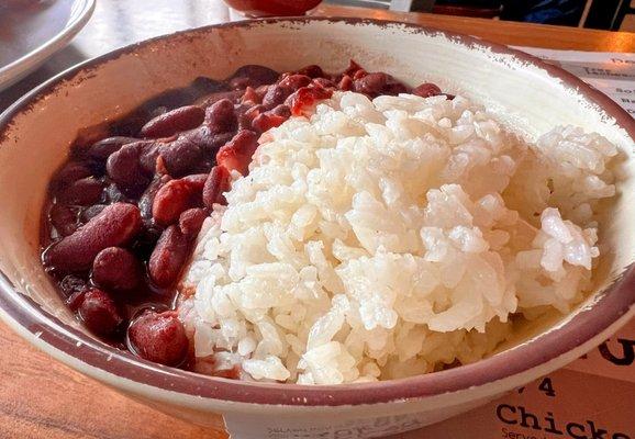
which of the cooked white rice and the bean sauce does the camera see from farther away Looks like the bean sauce.
how big is the cooked white rice lengthwise
(Unit: centimeters) No need to be exact. I'd guess 8 centimeters.
Say the depth of the kidney bean at [95, 238]. (Unit: centimeters) No need to be exact. The kidney bean at [95, 238] sits about 18 centimeters away.
What's your best estimate of how long the kidney bean at [95, 238] is, in centimeters? No need to be exact. It measures roughly 2 centimeters.
